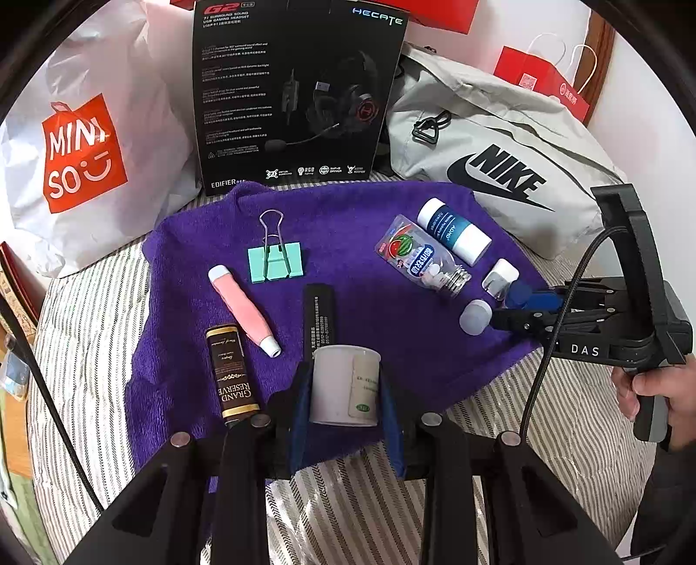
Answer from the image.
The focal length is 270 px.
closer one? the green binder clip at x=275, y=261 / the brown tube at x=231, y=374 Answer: The brown tube
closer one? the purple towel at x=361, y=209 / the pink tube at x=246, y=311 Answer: The pink tube
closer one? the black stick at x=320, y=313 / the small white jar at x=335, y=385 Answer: The small white jar
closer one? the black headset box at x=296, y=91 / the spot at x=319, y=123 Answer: The black headset box at x=296, y=91
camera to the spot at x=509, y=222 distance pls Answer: 0.291 m
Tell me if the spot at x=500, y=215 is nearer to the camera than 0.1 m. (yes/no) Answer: No
